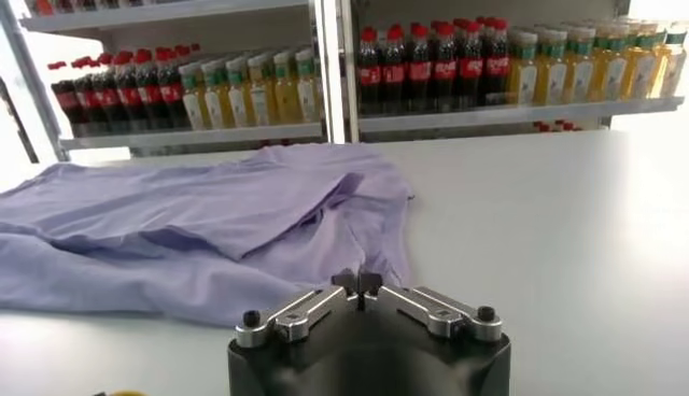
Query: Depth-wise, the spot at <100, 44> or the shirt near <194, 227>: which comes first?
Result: The shirt near <194, 227>.
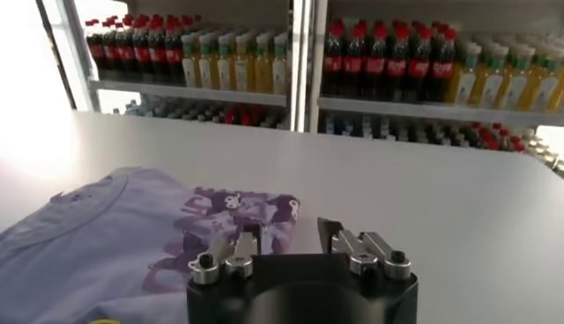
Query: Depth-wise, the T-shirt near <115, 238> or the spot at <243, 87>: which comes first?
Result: The T-shirt near <115, 238>.
